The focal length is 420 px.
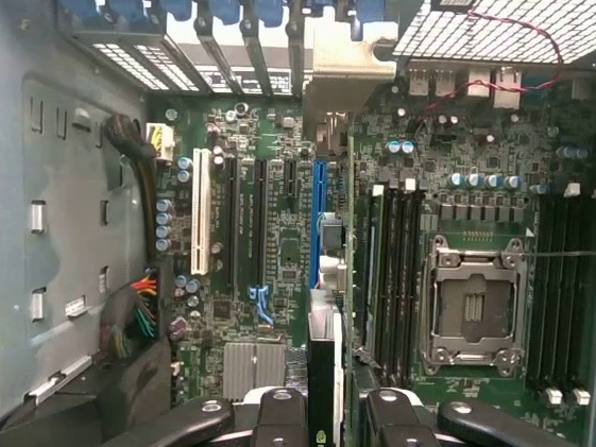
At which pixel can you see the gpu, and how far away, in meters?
[323,393], 0.120 meters

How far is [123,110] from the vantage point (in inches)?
10.28

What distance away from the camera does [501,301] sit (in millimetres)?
297

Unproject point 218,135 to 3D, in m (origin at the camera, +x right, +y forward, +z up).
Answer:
(-0.056, 0.296, 0.062)

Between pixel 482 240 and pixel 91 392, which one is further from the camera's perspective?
pixel 482 240

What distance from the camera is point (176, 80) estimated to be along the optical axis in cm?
25.9

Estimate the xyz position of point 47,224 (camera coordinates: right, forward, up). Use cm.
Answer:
(-11.1, 18.6, -0.1)

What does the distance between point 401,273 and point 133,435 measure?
0.24m

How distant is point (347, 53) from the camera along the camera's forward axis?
117mm

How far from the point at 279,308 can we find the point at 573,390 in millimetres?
220

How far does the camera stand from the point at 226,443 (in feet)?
0.31

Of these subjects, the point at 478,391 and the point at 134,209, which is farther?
the point at 478,391

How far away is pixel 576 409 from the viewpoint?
0.990 feet

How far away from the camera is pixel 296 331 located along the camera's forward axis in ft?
0.99

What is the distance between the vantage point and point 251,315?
301 mm

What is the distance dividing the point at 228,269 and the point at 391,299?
118 mm

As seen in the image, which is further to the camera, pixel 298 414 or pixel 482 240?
pixel 482 240

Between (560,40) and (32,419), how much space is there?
12.04 inches
